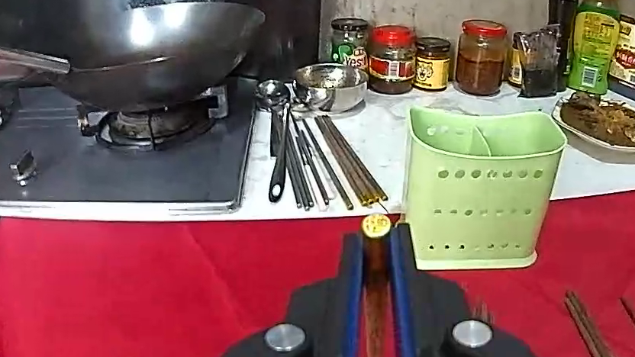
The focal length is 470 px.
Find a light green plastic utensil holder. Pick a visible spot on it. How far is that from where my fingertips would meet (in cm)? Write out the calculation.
Where the fingertips would meet: pixel (369, 256), depth ≈ 13.1 cm
Light green plastic utensil holder: pixel (479, 175), depth ≈ 39.7 cm
Ahead = object depth − fingertip depth = 39.7 − 13.1 = 26.6 cm
Right of the fingertips ≈ 9.4 cm
Down from the fingertips ≈ 0.1 cm
Straight-line distance = √(ahead² + right² + down²) = √(26.6² + 9.4² + 0.1²) = 28.2 cm
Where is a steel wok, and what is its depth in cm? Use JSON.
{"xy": [153, 62], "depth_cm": 48.6}
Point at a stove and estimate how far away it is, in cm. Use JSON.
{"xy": [4, 144], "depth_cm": 59.0}
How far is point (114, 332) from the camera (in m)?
0.334
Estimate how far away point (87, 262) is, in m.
0.403
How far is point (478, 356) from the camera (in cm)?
7.2
